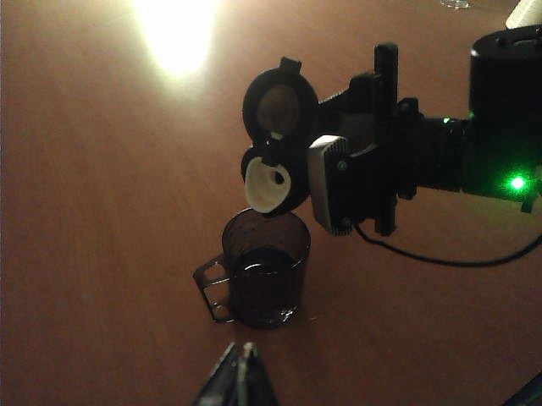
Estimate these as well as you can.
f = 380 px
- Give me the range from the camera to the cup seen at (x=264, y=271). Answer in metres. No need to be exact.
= 0.31
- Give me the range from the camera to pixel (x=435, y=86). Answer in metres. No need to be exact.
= 0.70
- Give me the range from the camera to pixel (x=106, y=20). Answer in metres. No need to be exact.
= 0.81
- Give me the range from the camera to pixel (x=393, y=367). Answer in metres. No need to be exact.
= 0.36
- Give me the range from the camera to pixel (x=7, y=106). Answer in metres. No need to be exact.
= 0.60
